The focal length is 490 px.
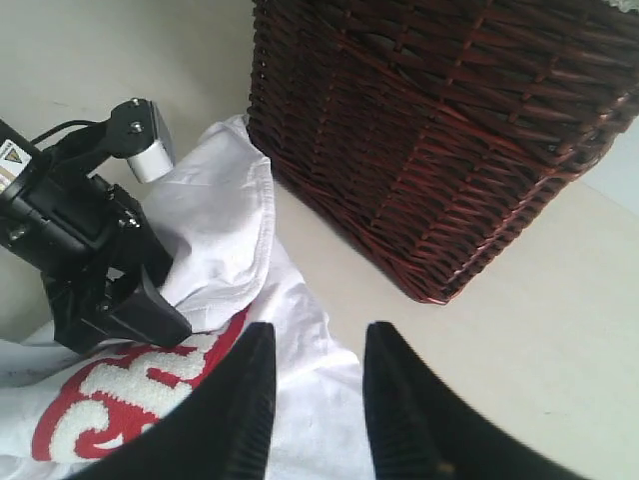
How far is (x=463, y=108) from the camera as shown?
12.64 inches

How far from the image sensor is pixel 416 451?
0.231 feet

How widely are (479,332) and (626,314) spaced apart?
0.17 m

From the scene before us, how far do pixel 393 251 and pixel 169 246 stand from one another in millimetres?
220

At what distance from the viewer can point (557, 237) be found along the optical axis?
564 millimetres

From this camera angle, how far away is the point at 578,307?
0.51m

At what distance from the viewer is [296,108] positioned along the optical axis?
43.8 centimetres

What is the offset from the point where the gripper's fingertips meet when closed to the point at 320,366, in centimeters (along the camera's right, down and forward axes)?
(0.1, 8.2, 27.0)

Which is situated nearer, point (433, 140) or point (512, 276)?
point (433, 140)

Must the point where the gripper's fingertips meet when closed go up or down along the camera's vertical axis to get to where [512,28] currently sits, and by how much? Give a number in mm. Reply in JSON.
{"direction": "up", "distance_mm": 139}

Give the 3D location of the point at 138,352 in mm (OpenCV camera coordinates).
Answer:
(-110, 81, 304)

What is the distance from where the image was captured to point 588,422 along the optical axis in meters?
0.44

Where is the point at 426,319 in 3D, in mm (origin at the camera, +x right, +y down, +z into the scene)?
(104, 94, 468)

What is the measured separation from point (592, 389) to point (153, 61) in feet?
1.91

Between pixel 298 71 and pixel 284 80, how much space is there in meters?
0.02

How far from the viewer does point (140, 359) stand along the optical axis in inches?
11.75

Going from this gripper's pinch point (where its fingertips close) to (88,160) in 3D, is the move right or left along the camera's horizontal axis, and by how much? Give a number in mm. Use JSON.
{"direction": "left", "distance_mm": 126}

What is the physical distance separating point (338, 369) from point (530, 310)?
0.737 ft

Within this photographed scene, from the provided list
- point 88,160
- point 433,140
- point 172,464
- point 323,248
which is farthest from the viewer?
point 323,248

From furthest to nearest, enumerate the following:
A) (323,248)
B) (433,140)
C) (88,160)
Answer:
(323,248)
(433,140)
(88,160)

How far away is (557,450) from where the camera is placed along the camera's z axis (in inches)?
16.65

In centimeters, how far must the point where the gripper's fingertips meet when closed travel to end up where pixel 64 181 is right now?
21.1

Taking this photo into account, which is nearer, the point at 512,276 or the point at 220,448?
the point at 220,448

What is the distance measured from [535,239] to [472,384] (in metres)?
0.20

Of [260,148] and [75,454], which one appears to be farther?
[260,148]

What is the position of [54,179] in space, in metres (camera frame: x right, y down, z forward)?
(-0.140, -0.022, 0.264)

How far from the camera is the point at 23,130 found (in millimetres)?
494
